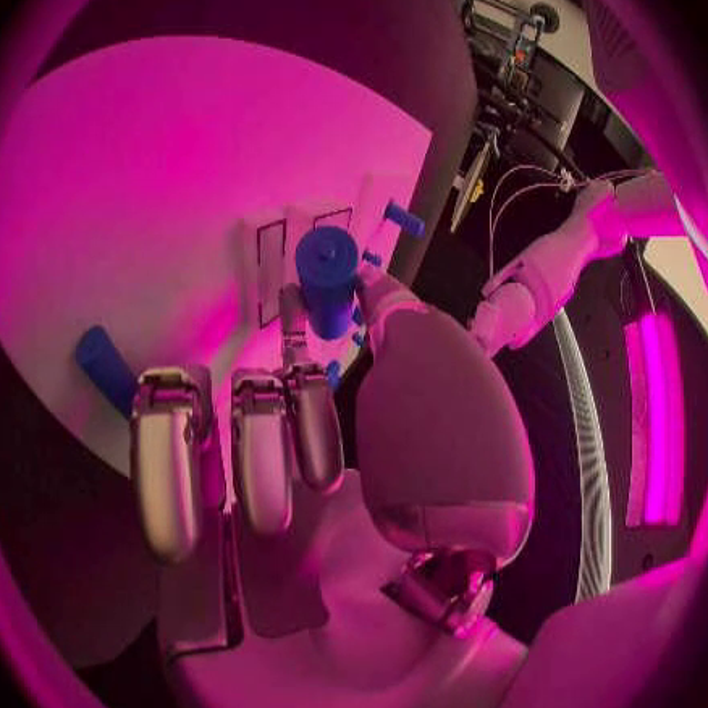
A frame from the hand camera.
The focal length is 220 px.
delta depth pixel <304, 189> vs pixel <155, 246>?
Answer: Pixel <304, 189> sits 5.6 cm further back.
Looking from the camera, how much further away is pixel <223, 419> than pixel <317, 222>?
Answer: That's about 3.6 cm.
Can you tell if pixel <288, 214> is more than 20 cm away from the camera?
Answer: Nope
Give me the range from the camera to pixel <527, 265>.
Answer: About 29.7 cm.
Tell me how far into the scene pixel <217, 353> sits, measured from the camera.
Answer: Pixel <217, 353> sits about 11.8 cm away.
